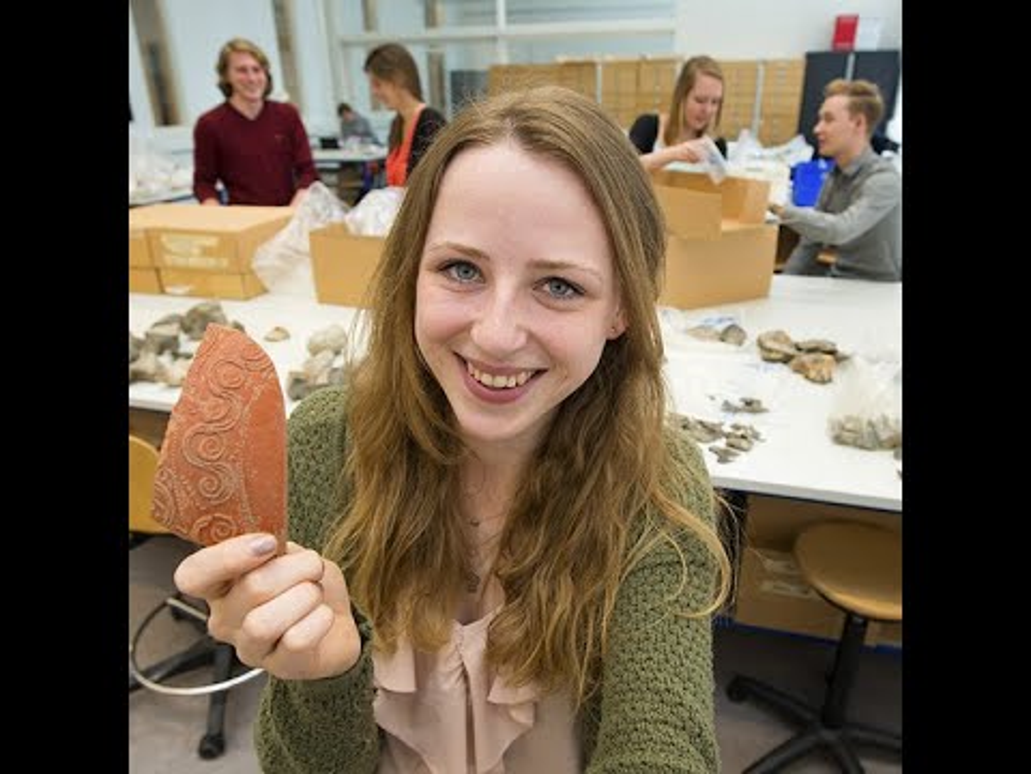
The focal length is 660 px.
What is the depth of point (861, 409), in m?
1.560
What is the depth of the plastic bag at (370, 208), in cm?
240.6
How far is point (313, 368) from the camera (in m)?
1.865
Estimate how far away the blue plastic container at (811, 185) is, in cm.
454.5
